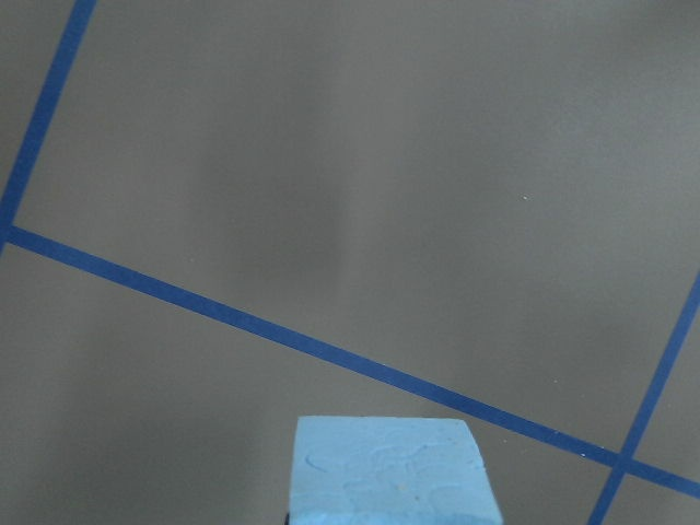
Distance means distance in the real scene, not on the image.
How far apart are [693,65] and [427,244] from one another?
0.20 metres

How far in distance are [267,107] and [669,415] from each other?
0.32 meters

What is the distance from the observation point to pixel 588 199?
1.010ft

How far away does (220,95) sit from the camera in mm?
279

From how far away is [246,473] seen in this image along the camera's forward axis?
30.6 cm

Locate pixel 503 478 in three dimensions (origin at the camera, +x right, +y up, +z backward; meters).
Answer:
(0.098, -0.137, -0.324)

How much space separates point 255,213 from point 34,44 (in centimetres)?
14.5

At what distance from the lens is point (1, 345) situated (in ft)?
0.93

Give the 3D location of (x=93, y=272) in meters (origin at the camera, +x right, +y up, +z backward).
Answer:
(-0.143, -0.005, -0.283)

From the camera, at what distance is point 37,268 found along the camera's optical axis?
0.918 ft

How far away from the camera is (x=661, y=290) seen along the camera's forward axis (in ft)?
1.05

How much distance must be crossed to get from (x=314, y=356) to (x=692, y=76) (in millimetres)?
284

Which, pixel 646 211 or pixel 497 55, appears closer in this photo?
pixel 497 55

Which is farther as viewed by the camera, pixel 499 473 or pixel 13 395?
pixel 499 473

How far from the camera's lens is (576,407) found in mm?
324

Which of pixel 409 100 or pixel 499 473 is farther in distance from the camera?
pixel 499 473

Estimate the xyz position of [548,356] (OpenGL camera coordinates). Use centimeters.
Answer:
(12.4, -5.7, -31.7)

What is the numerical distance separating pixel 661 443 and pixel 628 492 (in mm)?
39

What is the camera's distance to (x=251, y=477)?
1.005 feet

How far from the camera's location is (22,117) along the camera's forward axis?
0.27 m

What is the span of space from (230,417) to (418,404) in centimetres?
11.4
